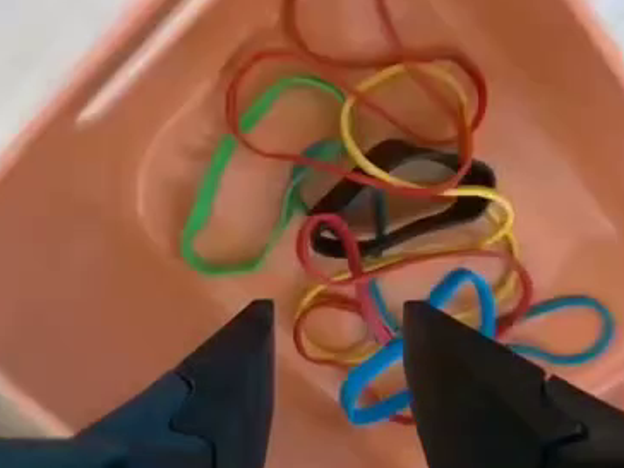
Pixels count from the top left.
**Which one is closer up, the surface at column 50, row 81 or the orange bin seen at column 60, row 240?**
orange bin seen at column 60, row 240

**Which one is closer up, the surface at column 107, row 172 or the surface at column 522, row 306?**
surface at column 107, row 172

**Which one is closer up, the surface at column 402, row 235 or the surface at column 552, row 76?**
surface at column 552, row 76

